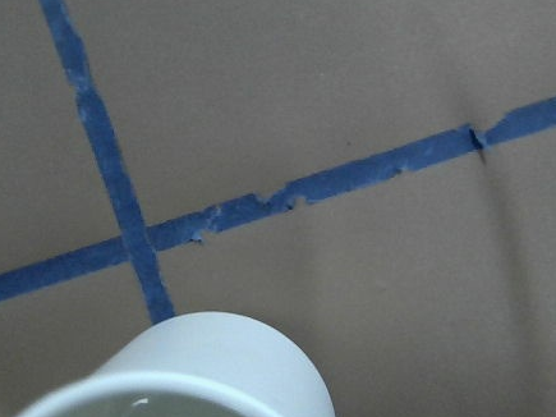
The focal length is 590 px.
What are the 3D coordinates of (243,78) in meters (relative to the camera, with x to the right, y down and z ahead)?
(-0.012, -0.046, 0.209)

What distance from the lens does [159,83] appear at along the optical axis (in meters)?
0.211

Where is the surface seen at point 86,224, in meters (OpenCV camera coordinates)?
(-0.071, 0.006, 0.217)

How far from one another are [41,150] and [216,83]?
0.069 metres

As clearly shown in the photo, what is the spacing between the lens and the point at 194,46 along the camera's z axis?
0.686 feet

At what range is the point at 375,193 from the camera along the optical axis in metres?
0.209

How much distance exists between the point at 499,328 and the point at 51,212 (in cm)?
16.7

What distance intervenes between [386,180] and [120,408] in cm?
12.5

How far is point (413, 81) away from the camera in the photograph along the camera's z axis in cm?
20.5

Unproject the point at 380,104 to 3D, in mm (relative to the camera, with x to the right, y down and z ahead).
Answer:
(36, -36, 206)

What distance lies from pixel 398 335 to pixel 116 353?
101 millimetres

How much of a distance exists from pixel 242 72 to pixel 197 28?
0.86 inches

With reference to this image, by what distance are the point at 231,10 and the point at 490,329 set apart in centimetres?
14.5

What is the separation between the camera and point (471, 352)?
0.211m

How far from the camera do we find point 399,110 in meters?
0.206

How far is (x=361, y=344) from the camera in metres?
0.214

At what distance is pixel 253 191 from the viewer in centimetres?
21.2

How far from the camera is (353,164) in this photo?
0.209 meters
